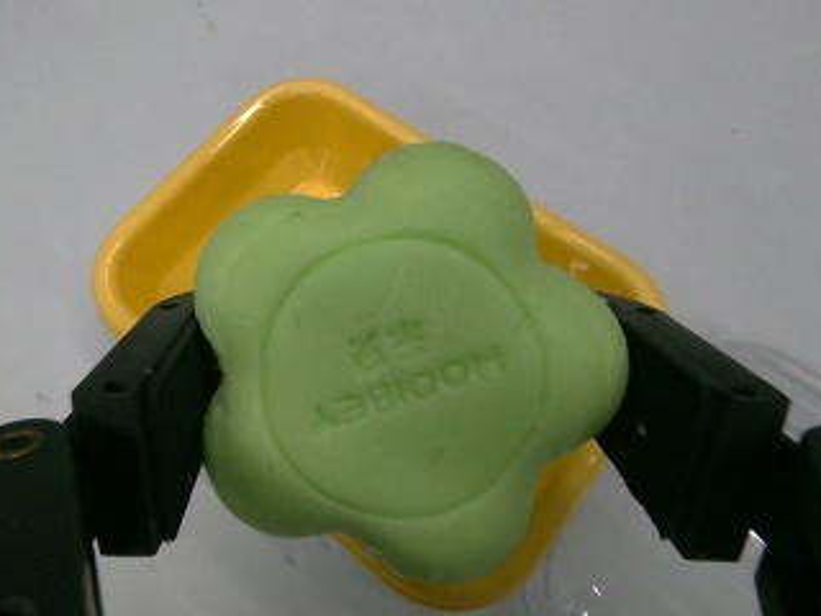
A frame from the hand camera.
How broad is the soap? Give it in mm.
55
i need the depth for the soap
Give it in mm.
72
Guess how far the yellow tray is from the lens. Give it in mm.
170
